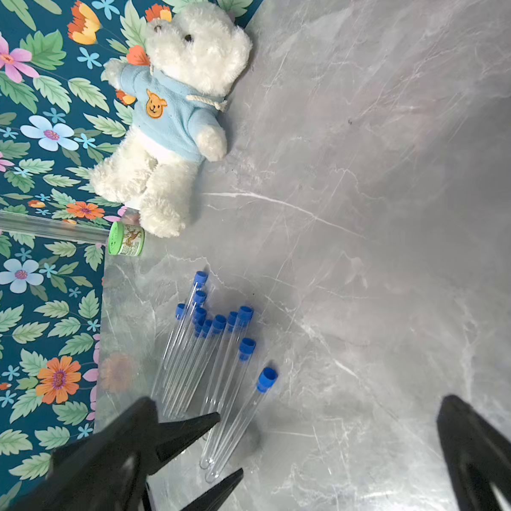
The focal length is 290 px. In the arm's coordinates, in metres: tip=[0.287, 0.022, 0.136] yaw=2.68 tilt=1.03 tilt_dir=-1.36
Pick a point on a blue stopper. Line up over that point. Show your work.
Blue stopper: at (266, 378)
Going straight down, the gripper lands at: (436, 377)
Gap right in the picture ≈ -0.158 m
Gap up in the picture ≈ -0.016 m
Picture right, in the arm's axes = (cos(yaw), sin(yaw)) = (cos(2.68), sin(2.68)) = (-0.895, 0.445)
Picture up, in the arm's axes = (-sin(yaw), cos(yaw)) = (-0.445, -0.895)
Move = gap right × picture right + gap up × picture up = -0.158 × (-0.895, 0.445) + (-0.016) × (-0.445, -0.895) = (0.149, -0.056) m
Goal = tip + move = (0.287, 0.022) + (0.149, -0.056) = (0.436, -0.034) m
Length of the move = √(0.149² + (-0.056)²) = 0.159 m
Already lined up (within 0.02 m)? 0.159 ≥ 0.02, so no
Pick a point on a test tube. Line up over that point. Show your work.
Test tube: at (247, 345)
Going straight down, the gripper lands at: (436, 377)
Gap right in the picture ≈ -0.185 m
Gap up in the picture ≈ 0.013 m
Picture right, in the arm's axes = (cos(yaw), sin(yaw)) = (cos(2.68), sin(2.68)) = (-0.895, 0.445)
Picture up, in the arm's axes = (-sin(yaw), cos(yaw)) = (-0.445, -0.895)
Move = gap right × picture right + gap up × picture up = -0.185 × (-0.895, 0.445) + 0.013 × (-0.445, -0.895) = (0.160, -0.094) m
Goal = tip + move = (0.287, 0.022) + (0.160, -0.094) = (0.447, -0.072) m
Length of the move = √(0.160² + (-0.094)²) = 0.186 m
Already lined up (within 0.02 m)? 0.186 ≥ 0.02, so no
